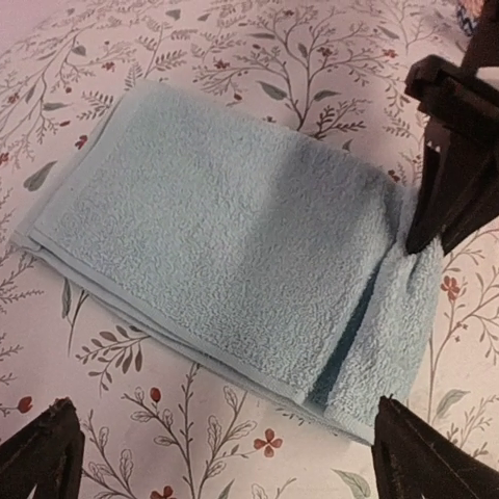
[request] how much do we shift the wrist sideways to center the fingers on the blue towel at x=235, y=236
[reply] From here, 0.4 centimeters to the right.
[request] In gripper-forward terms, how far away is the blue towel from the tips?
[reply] 13.2 centimeters.
